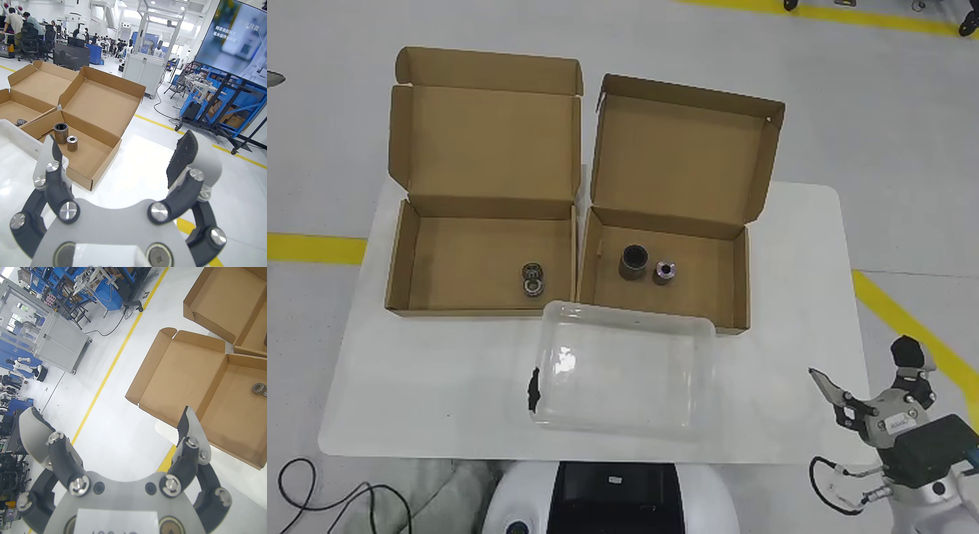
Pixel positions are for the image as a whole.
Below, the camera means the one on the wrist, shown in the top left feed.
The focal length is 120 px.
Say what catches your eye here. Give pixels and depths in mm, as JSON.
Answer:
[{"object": "small sleeve", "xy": [72, 143], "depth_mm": 416}, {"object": "large dark sleeve", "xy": [60, 132], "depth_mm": 416}]

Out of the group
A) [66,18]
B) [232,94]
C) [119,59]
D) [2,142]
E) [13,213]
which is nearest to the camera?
[13,213]

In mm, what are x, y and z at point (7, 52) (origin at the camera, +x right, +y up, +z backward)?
(-3285, 2129, -2504)

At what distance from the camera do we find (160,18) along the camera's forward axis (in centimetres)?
231.8

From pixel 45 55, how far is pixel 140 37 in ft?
9.877

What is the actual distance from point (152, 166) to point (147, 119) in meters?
1.716

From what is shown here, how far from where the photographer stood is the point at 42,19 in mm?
4313

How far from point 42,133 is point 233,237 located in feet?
5.126

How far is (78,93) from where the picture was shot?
1.747ft

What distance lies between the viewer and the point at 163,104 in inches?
117.31

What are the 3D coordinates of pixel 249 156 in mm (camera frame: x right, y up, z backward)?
(1970, -396, -2135)

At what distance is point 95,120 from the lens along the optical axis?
50.1 cm

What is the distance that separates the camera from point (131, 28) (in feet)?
16.128

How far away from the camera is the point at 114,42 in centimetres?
518.9

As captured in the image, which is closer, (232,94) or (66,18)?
(232,94)

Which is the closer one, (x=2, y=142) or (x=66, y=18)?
(x=2, y=142)

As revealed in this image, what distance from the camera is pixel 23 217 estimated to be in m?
0.056

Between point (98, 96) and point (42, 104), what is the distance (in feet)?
0.942
